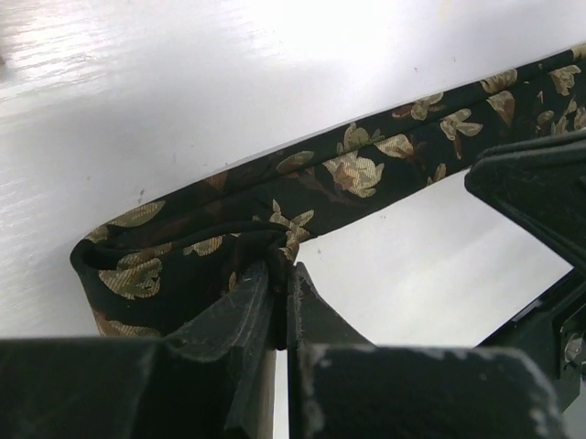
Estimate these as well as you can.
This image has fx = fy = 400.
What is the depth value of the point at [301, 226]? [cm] 18.1 centimetres
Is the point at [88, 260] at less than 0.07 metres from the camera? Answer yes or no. no
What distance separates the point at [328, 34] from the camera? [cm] 18.0 centimetres
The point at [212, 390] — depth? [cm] 4.7 centimetres
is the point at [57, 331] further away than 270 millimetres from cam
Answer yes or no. no
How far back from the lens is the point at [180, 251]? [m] 0.144 metres
